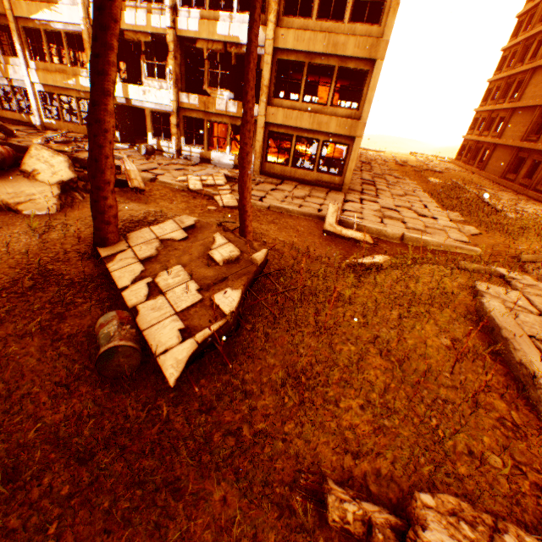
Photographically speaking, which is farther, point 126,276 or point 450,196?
point 450,196

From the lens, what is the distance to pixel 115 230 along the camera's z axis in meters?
5.54

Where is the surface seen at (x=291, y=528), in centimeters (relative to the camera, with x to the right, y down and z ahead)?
(18, 227, 239)

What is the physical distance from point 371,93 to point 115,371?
14.2m

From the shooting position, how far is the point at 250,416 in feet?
10.9

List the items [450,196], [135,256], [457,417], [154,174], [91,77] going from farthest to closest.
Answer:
1. [450,196]
2. [154,174]
3. [135,256]
4. [91,77]
5. [457,417]

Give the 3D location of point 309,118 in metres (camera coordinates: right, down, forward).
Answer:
(1.89, -7.44, 13.27)

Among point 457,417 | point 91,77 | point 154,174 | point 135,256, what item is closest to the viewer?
point 457,417

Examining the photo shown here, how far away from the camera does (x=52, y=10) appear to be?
14273 mm

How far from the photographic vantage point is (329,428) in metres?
2.89

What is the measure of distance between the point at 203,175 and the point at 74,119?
18303 mm

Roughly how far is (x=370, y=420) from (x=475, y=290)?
4.17 meters

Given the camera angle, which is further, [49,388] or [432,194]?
[432,194]

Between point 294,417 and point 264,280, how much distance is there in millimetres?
2927

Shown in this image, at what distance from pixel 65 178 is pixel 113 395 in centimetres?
675

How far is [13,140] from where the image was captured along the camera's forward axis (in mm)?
14070

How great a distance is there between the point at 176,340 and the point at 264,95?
13508mm

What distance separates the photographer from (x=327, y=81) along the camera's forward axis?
76.4ft

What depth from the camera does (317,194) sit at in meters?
13.0

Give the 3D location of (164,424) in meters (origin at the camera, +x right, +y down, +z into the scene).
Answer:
(-1.32, 1.91, 3.37)

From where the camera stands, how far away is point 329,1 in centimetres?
1526

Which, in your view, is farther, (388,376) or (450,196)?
(450,196)

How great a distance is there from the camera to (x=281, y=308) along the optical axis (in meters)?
4.57
